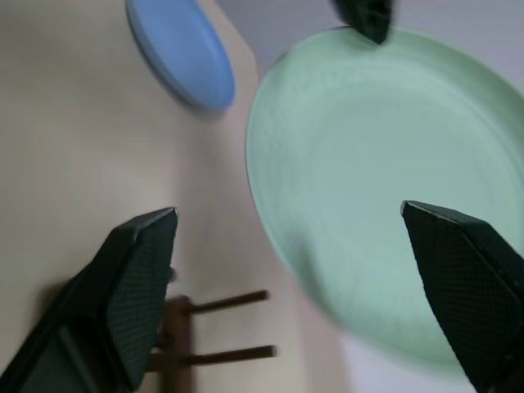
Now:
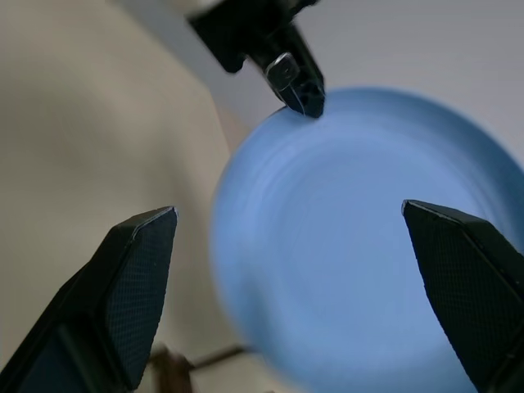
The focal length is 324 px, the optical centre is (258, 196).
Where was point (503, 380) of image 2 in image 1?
on the gripper
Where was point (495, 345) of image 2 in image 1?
on the gripper
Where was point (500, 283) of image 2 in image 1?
on the gripper
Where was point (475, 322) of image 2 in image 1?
on the gripper
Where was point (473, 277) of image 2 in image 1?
on the gripper
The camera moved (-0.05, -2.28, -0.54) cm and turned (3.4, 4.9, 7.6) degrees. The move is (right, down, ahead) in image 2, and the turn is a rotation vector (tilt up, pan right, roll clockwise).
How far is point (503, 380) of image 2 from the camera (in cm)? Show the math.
Same point in image 1: it moves with the camera, so can't triangulate
Estimated depth: about 6.4 cm
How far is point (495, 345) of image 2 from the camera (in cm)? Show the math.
Same point in image 1: it moves with the camera, so can't triangulate
Estimated depth: about 6.3 cm
